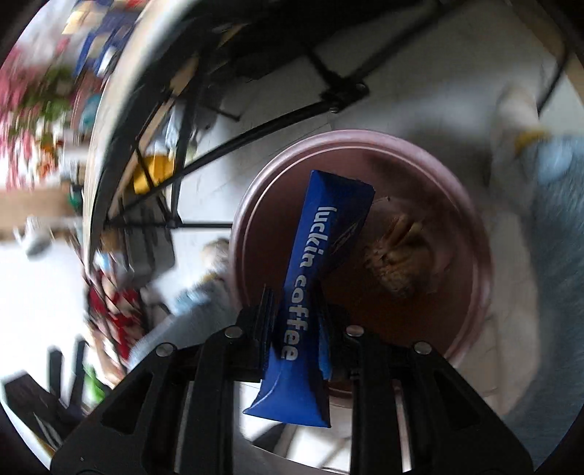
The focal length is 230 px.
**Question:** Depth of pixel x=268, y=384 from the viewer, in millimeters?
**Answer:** 85 millimeters

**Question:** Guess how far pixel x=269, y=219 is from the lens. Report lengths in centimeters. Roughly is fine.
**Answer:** 28 centimeters

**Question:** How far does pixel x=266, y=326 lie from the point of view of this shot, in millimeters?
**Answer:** 88 millimeters

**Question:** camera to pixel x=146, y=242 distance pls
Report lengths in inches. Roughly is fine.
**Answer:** 37 inches

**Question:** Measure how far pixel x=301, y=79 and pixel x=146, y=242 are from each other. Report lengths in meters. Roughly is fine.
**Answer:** 0.98 meters

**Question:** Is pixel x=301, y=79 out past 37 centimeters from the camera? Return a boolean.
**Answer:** true

